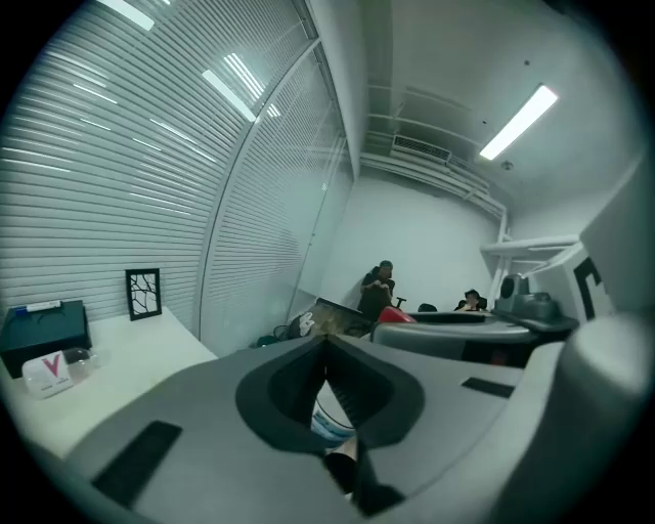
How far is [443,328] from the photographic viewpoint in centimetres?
7.9

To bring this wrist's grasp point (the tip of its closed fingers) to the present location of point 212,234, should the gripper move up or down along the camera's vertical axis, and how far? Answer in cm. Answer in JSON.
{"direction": "up", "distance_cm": 16.6}

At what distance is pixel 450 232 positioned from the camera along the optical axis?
94.87 inches

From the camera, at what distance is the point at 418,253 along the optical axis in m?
2.519

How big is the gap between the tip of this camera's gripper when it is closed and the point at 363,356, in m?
0.039

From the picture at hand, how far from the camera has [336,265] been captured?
2756mm

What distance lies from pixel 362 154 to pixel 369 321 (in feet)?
9.277

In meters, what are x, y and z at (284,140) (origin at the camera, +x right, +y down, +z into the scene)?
(-0.247, -0.690, 0.718)

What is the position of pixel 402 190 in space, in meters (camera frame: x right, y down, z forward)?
(1.396, -1.351, 2.564)

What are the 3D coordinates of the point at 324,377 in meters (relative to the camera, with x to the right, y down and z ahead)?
(-0.002, 0.085, 0.099)

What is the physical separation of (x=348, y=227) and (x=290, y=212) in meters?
1.787

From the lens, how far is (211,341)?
657 millimetres

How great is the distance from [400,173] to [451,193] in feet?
3.820

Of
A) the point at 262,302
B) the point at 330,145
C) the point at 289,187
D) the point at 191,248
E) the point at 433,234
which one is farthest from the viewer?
the point at 433,234

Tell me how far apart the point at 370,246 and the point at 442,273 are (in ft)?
4.717

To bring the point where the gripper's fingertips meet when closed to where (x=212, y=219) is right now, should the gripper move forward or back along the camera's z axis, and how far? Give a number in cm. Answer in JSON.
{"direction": "forward", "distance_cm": 40.6}

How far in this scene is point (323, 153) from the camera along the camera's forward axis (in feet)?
3.922

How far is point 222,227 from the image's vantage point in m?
0.580

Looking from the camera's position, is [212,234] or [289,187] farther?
[289,187]

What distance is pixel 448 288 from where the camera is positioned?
2411mm

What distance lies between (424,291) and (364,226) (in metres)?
1.590

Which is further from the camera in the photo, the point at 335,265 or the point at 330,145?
the point at 335,265

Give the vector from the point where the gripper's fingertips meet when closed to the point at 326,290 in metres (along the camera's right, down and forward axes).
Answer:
(-0.026, 0.449, 2.700)

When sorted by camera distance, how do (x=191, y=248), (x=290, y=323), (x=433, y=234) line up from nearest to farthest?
(x=191, y=248), (x=290, y=323), (x=433, y=234)

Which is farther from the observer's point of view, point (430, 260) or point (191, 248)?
point (430, 260)

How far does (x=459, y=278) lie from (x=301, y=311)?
287.1 centimetres

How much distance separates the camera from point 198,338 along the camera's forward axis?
0.572m
